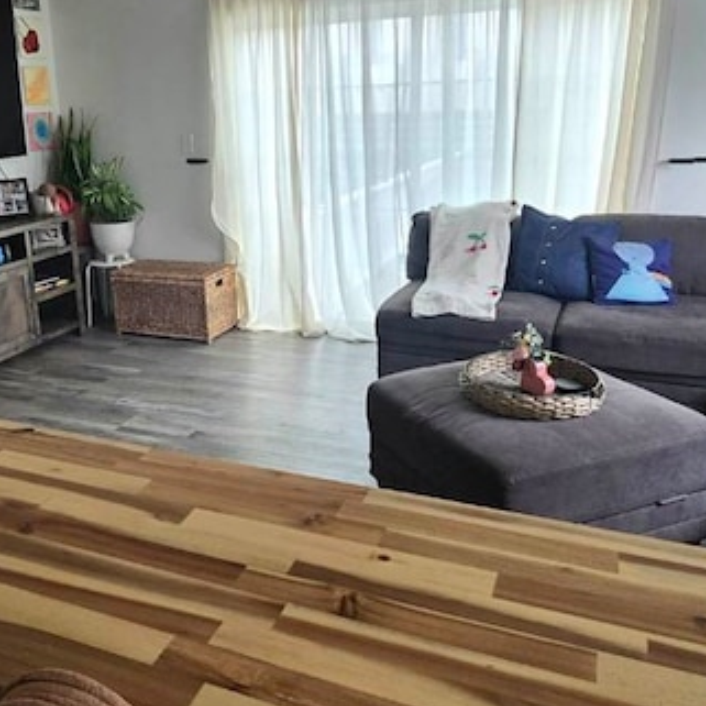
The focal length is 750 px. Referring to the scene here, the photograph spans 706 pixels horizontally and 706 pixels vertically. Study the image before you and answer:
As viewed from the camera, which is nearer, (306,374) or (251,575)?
(251,575)

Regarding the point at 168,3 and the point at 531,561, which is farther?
the point at 168,3

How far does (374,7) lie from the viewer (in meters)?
3.96

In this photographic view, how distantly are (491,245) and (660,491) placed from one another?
5.39ft

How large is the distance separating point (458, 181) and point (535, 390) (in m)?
2.13

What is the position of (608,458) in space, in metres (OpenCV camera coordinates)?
(0.65, 0.27, 2.12)

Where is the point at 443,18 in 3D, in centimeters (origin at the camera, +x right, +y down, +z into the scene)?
(46, -176, 390)

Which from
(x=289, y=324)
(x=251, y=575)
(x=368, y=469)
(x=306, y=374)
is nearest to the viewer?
(x=251, y=575)

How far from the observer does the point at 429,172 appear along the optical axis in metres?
4.15

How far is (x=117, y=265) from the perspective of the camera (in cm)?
456

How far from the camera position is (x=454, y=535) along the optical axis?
3.00ft

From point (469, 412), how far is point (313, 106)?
253 cm

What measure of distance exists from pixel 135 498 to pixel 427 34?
360 cm

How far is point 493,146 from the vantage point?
158 inches

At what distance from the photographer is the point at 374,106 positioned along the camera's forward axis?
411 cm

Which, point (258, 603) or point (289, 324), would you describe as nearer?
point (258, 603)

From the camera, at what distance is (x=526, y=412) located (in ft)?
7.32

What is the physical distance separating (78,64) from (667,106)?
11.3 ft

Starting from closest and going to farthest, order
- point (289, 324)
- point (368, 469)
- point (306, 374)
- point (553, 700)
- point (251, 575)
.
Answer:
point (553, 700) < point (251, 575) < point (368, 469) < point (306, 374) < point (289, 324)

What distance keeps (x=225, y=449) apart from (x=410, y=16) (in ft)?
8.20

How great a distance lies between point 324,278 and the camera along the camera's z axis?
4.49 m

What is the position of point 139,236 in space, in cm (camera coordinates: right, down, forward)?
(-145, -79, 485)

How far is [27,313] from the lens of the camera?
4048mm
